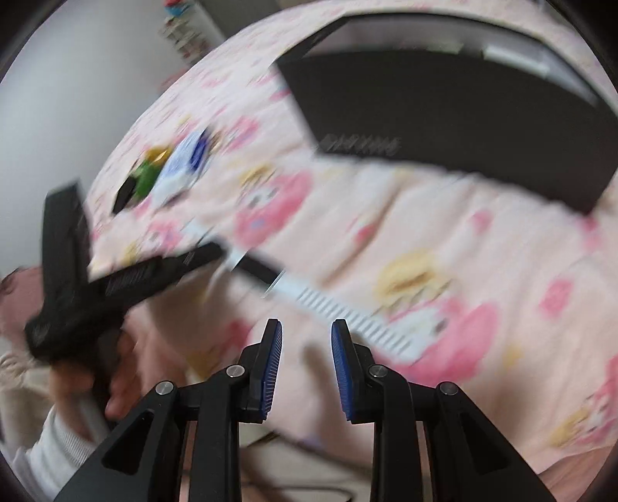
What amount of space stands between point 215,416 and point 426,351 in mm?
112

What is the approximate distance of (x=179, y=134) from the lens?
38.7 cm

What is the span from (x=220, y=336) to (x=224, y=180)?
0.176 metres

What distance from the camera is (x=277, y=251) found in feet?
0.638

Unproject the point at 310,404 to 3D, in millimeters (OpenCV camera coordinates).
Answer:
(3, 91, 136)

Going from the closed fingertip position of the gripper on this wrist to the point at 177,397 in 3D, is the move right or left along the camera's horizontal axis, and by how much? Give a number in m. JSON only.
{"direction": "left", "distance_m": 0.044}

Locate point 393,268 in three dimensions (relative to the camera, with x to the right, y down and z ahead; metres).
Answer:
(0.057, 0.003, 0.148)

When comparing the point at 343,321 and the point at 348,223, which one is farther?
the point at 348,223

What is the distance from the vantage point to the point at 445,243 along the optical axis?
0.140 metres

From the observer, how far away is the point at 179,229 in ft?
0.842

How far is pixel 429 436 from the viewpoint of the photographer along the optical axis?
53 mm

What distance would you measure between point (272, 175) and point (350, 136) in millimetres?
88

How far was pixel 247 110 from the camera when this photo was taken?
0.313m

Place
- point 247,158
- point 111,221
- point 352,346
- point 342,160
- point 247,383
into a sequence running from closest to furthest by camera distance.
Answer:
1. point 247,383
2. point 352,346
3. point 342,160
4. point 247,158
5. point 111,221

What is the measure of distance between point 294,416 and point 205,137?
386 mm

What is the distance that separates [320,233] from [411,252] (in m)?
0.071

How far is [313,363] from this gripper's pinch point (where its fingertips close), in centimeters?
3.2

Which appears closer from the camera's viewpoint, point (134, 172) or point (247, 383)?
point (247, 383)

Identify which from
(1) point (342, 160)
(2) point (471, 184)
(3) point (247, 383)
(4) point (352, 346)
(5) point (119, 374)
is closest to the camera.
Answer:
(3) point (247, 383)

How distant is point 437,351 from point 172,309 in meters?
0.231

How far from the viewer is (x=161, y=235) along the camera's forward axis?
0.264 metres

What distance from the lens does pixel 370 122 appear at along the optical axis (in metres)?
0.160

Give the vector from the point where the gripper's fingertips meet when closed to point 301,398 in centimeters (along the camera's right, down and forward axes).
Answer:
(-0.4, 5.2, 1.0)

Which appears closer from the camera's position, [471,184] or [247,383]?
[247,383]

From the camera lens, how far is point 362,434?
11.3cm

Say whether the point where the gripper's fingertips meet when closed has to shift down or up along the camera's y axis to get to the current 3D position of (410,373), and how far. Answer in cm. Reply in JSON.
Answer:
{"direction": "down", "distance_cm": 2.5}

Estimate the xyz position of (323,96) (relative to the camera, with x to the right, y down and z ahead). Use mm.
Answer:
(13, -131, 152)
